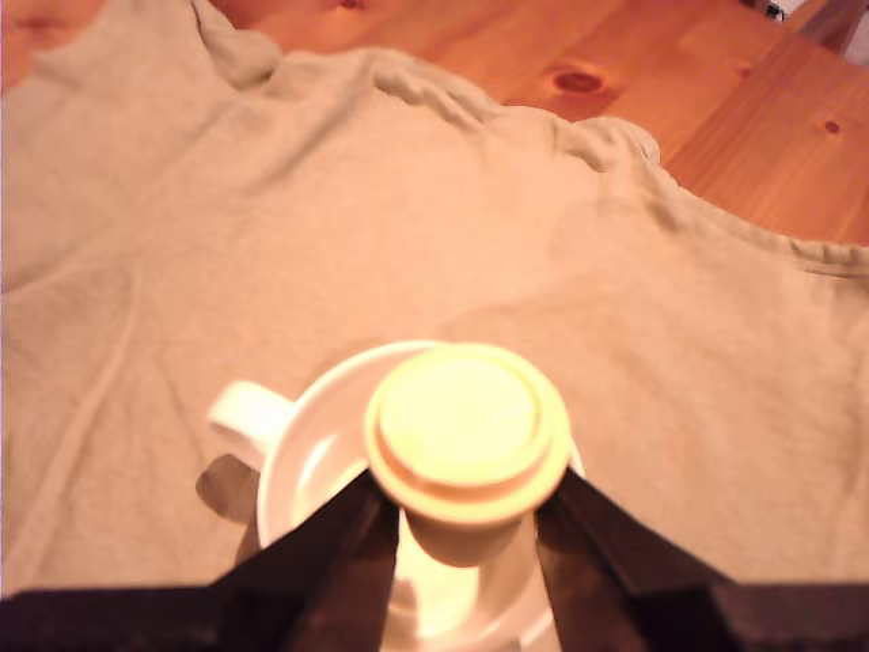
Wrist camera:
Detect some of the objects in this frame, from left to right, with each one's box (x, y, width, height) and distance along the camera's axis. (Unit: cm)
1. beige cloth: [3, 0, 866, 592]; 27.8 cm
2. white mug: [208, 341, 349, 310]; 15.5 cm

